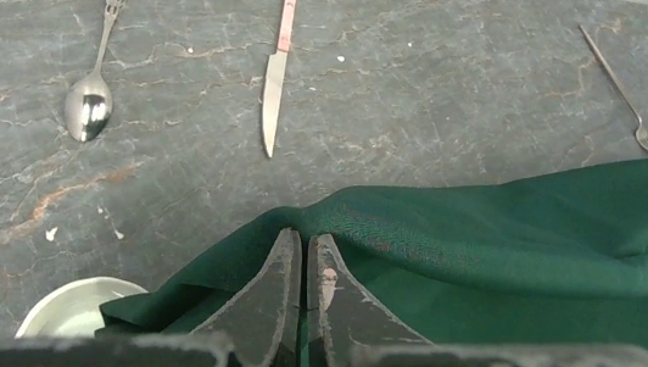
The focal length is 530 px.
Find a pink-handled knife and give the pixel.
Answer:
[279,65]

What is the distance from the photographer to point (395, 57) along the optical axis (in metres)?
0.587

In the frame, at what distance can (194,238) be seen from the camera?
0.424m

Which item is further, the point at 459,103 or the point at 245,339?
the point at 459,103

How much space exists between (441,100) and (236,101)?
238 mm

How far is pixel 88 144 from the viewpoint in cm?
41.7

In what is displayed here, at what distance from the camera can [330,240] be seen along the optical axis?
0.132 meters

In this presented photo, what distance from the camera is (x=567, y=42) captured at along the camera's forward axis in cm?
73.2

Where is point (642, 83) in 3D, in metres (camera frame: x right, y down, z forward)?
(0.464, -0.146, 0.769)

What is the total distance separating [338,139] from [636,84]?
0.511 meters

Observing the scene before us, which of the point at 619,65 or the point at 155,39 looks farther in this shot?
the point at 619,65

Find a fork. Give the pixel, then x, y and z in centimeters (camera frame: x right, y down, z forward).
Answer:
(624, 96), at (41.8, -12.1, 73.7)

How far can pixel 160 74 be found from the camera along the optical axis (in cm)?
46.4

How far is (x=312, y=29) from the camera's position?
0.553 meters

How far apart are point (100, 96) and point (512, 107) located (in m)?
0.460

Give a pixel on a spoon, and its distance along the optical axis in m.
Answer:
[93,77], 0.425 m

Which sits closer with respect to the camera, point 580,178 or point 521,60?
point 580,178

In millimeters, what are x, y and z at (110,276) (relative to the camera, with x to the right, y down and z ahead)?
(-159, 69, 388)

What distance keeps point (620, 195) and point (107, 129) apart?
0.406 metres

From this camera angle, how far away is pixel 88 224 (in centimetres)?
39.5
